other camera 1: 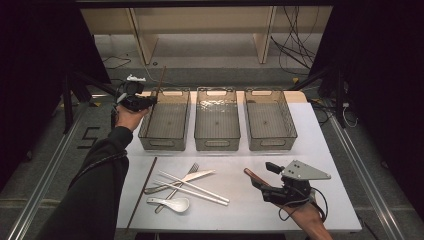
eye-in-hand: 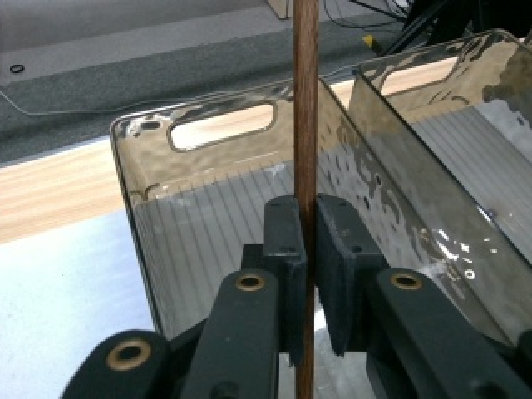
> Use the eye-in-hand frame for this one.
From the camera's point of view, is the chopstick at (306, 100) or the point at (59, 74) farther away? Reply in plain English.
The point at (59, 74) is the more distant one.
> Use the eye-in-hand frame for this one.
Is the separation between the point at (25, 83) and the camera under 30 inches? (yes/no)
no
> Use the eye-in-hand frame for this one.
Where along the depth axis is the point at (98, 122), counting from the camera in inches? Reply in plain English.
Approximately 49.6 inches.
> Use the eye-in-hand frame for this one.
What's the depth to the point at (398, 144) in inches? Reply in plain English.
Roughly 10.2 inches from the viewpoint.
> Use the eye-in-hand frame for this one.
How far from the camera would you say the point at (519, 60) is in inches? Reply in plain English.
12.0 inches, roughly.
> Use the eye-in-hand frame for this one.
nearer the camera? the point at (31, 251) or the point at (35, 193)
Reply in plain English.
The point at (31, 251).
